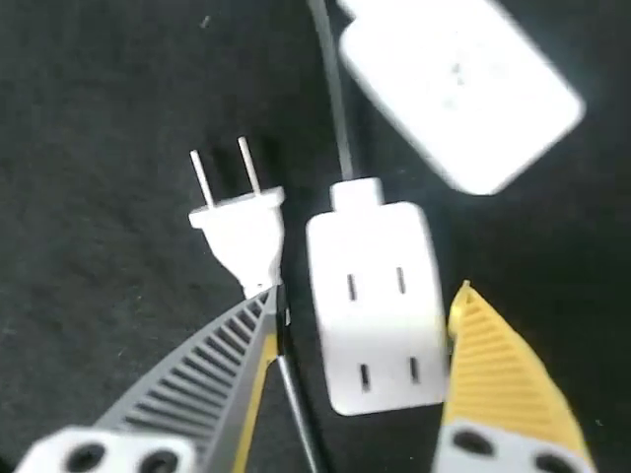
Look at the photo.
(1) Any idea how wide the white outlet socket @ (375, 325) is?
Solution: 3.1 cm.
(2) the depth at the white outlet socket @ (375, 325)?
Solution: 10.8 cm.
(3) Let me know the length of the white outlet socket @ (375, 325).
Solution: 5.7 cm.
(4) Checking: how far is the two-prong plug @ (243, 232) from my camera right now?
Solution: 11.9 cm.
